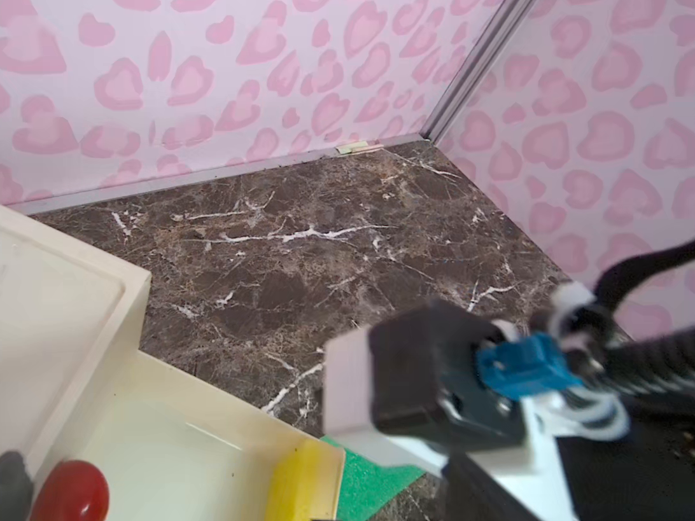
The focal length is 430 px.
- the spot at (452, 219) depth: 73.9cm
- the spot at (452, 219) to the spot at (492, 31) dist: 31.9cm
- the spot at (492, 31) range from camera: 79.4cm
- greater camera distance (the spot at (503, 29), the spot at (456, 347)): the spot at (503, 29)
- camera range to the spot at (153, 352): 39.1cm
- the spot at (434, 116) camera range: 89.6cm
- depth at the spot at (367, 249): 61.3cm
